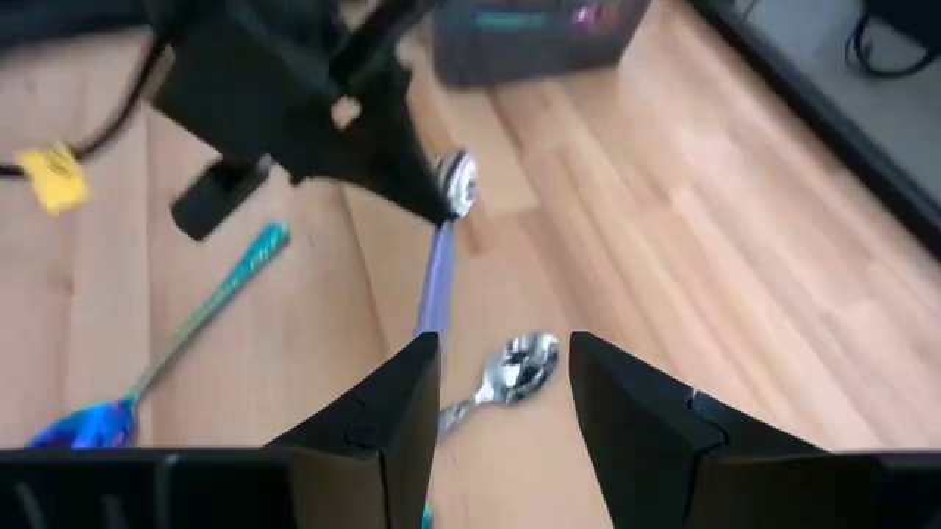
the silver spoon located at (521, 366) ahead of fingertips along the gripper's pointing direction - 5.5 inches
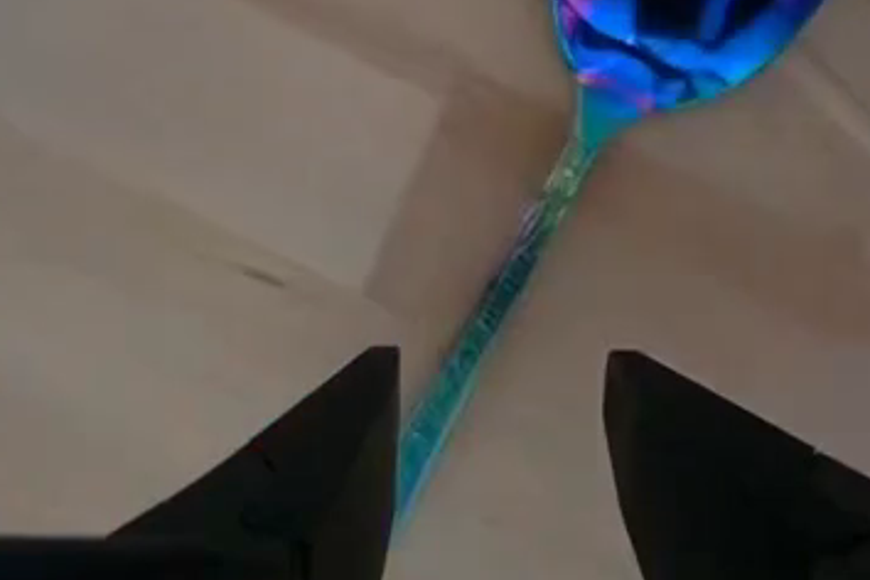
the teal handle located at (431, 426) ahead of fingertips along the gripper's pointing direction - 1.4 inches
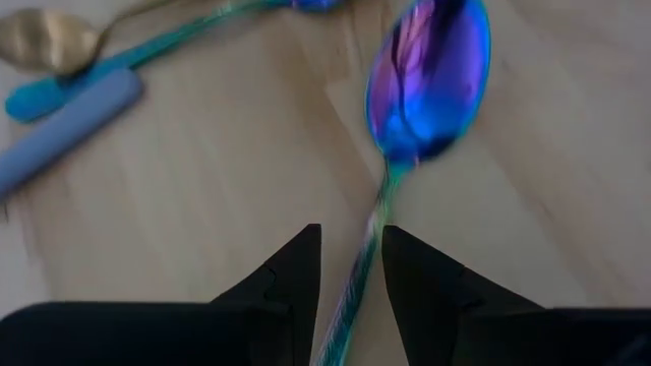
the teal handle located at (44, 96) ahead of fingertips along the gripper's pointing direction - 2.4 inches
